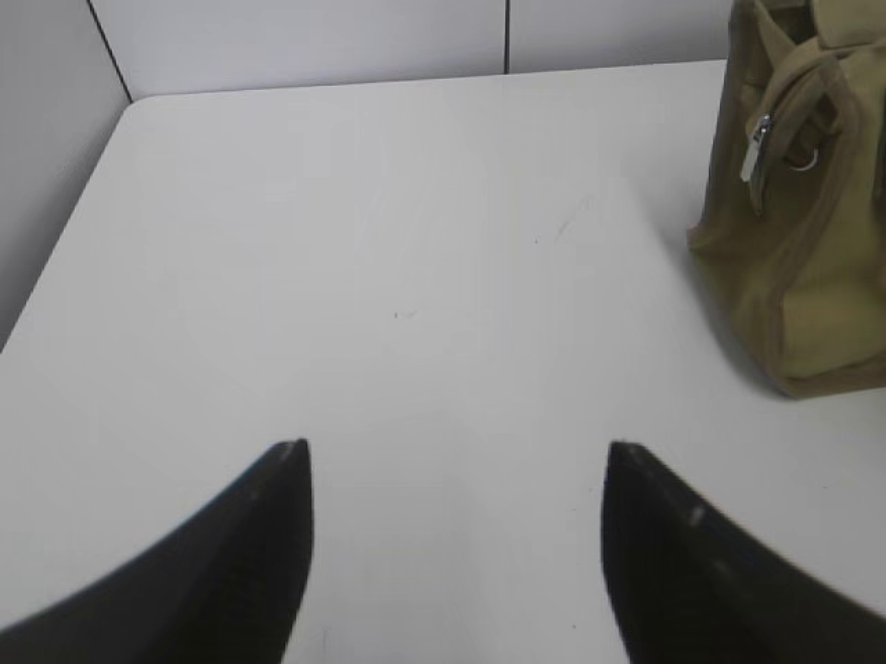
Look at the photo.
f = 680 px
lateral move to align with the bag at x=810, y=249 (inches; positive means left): -7.5
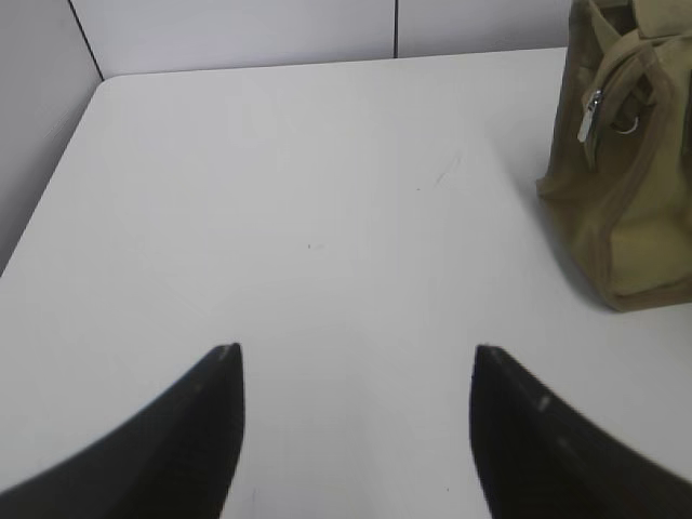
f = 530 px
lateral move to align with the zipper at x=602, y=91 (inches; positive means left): -6.7
